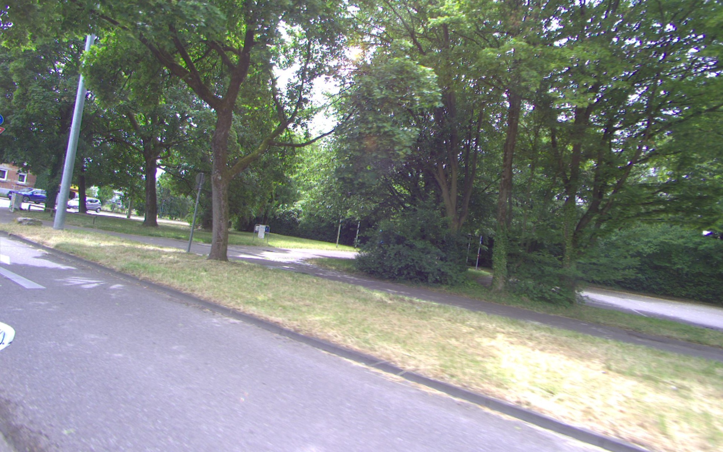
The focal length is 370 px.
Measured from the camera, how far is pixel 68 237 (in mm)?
12407

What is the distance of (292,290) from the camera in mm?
8326

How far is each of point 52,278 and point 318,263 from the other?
36.5ft

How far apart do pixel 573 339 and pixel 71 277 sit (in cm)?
1009

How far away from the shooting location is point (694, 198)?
35.8 feet

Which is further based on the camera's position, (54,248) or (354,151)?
(54,248)

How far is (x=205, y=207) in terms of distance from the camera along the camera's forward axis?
29452mm

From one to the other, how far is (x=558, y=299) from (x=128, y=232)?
67.1 feet

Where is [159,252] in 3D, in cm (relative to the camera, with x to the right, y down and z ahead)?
(-654, 50, 1192)

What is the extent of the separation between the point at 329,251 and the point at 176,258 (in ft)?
60.0

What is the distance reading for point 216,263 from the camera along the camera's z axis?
10382 millimetres

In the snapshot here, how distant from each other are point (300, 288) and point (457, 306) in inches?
157

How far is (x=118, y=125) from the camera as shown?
30.7 m

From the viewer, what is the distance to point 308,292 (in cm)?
846

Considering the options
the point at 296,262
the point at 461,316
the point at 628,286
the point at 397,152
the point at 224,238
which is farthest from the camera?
the point at 628,286

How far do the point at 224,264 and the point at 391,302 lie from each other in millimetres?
4904

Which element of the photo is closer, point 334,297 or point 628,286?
point 334,297

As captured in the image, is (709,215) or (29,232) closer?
(709,215)

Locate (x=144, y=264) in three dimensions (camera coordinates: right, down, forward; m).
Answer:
(-5.11, 0.65, 8.69)

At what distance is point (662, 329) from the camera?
11.4 m

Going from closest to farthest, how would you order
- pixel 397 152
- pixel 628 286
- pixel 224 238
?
pixel 397 152
pixel 224 238
pixel 628 286

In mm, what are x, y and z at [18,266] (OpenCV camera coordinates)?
(-7029, 606, 7571)

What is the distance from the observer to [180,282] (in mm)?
7501
